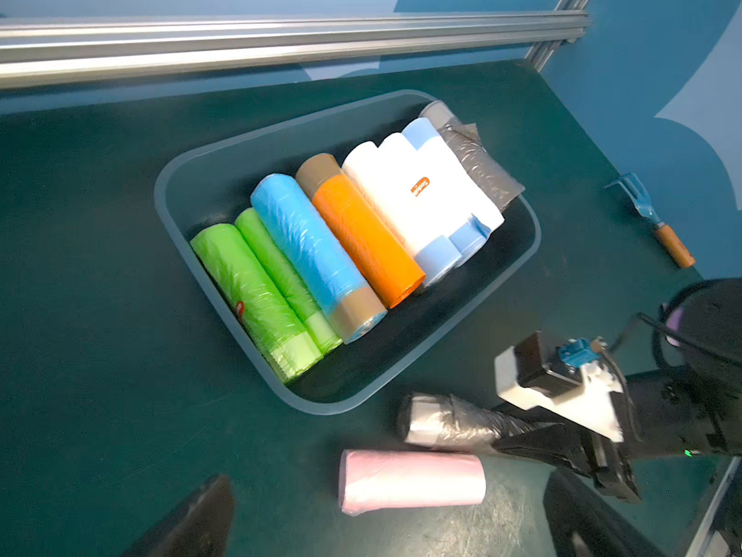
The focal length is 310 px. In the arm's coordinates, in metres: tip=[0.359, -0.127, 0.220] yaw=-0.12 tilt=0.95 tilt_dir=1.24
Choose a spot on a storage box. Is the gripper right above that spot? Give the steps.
Storage box: pixel (340, 405)
Spot straight below the gripper: (318, 466)
Offset right in the picture ≈ 0.006 m
Offset up in the picture ≈ 0.039 m
Picture right, in the arm's axes = (cos(yaw), sin(yaw)) = (cos(-0.12), sin(-0.12)) = (0.993, -0.120)
Picture up, in the arm's axes = (-sin(yaw), cos(yaw)) = (0.120, 0.993)
Move = offset right × picture right + offset up × picture up = 0.006 × (0.993, -0.120) + 0.039 × (0.120, 0.993) = (0.011, 0.038) m
Goal = tip + move = (0.359, -0.127) + (0.011, 0.038) = (0.370, -0.089) m
Length of the move = √(0.011² + 0.038²) = 0.040 m
Lined up (within 0.02 m)? 0.040 ≥ 0.02, so no
